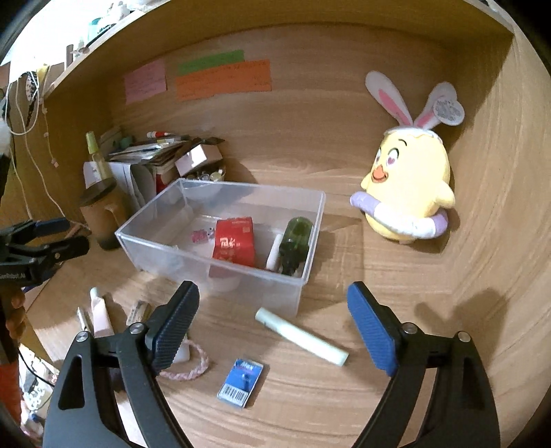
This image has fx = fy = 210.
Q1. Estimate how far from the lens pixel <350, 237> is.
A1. 12.9 inches

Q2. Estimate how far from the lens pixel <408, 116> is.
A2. 9.9 inches

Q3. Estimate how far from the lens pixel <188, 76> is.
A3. 13.3 inches

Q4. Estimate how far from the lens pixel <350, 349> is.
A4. 7.4 inches

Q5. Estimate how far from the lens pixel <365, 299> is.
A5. 3.4 inches

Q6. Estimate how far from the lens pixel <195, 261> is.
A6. 8.3 inches

